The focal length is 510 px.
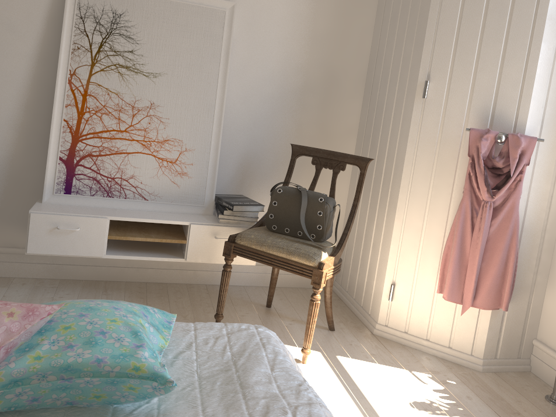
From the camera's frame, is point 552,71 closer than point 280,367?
No

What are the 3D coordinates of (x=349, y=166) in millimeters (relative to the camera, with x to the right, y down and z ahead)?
(439, -257, 3137)

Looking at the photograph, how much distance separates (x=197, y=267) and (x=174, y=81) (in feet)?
3.51

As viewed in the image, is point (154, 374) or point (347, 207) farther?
point (347, 207)

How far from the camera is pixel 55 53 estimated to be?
257cm

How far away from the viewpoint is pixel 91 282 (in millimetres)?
2855

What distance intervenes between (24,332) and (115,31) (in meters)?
2.00

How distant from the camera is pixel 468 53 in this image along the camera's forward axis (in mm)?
2335

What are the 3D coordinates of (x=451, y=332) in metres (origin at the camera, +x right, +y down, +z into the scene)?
(0.83, 0.59, 2.54)

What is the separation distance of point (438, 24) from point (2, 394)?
2262 millimetres

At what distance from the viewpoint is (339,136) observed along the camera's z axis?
307 centimetres

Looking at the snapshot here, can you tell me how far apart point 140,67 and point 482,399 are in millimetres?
2218

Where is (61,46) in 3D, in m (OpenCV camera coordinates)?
(-1.08, -0.80, 2.50)

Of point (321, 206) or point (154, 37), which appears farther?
point (154, 37)

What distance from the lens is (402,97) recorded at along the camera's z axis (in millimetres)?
2598

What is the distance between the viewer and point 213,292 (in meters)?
2.96

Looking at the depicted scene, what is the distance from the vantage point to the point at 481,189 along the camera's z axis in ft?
7.58

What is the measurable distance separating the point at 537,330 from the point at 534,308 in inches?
4.5

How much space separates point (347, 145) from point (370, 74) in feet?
1.47

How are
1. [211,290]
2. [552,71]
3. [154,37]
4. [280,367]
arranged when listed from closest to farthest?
[280,367] → [552,71] → [154,37] → [211,290]

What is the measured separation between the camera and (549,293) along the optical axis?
8.11 feet

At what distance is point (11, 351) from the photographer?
948 mm

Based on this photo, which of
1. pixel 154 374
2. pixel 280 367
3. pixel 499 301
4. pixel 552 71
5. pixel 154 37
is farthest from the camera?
pixel 154 37
